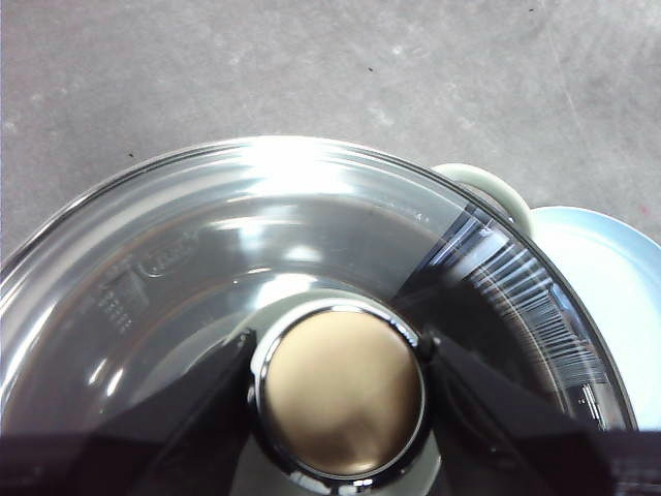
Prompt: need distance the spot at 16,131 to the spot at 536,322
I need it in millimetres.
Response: 379 millimetres.

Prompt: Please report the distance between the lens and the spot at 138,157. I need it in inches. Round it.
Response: 14 inches.

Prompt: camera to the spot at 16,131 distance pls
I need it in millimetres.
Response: 352 millimetres.

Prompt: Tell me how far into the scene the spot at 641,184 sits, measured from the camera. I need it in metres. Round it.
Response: 0.43 metres.

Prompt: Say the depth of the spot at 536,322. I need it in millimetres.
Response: 191 millimetres.

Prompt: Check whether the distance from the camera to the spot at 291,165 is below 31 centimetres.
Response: Yes.

